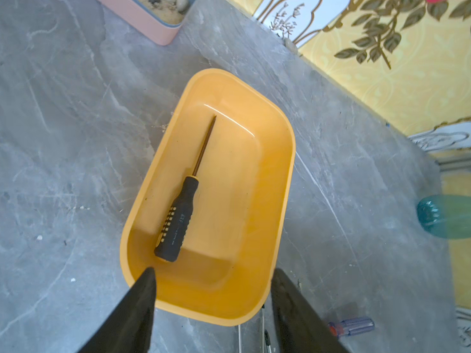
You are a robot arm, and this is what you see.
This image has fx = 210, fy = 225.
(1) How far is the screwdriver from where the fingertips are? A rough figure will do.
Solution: 149 millimetres
